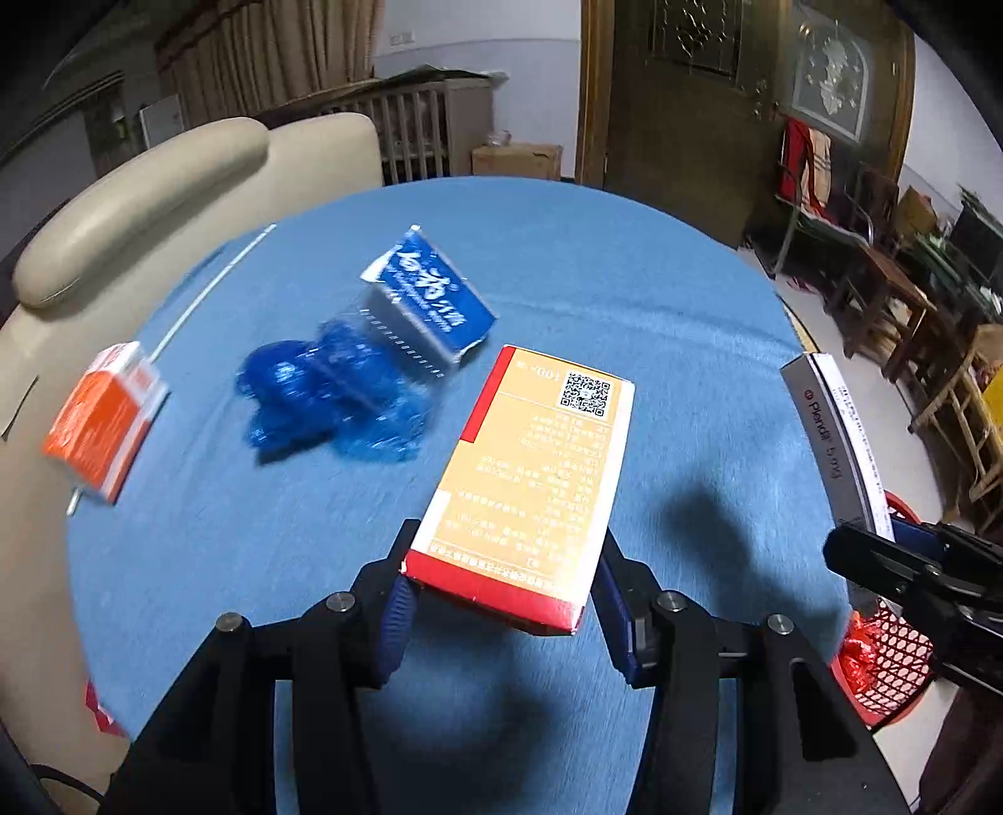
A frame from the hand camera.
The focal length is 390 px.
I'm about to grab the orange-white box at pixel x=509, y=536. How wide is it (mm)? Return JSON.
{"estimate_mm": 47}

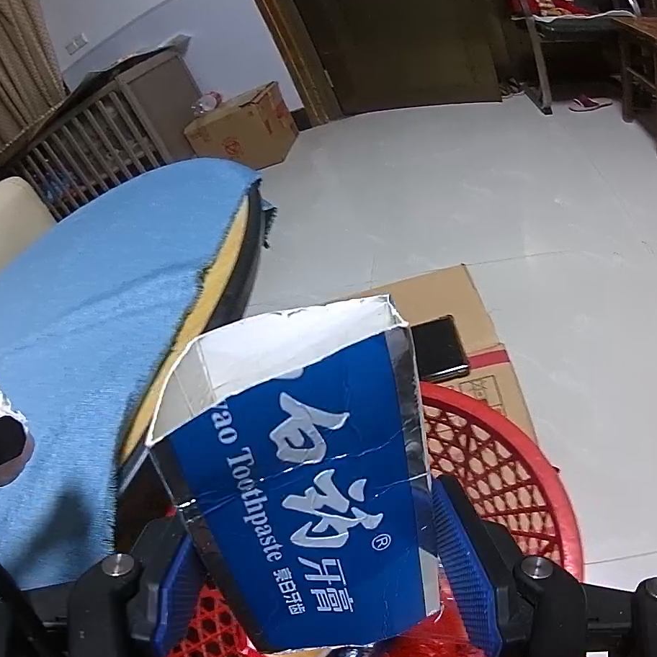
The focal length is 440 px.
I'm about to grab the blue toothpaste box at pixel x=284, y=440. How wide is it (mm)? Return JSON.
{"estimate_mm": 54}

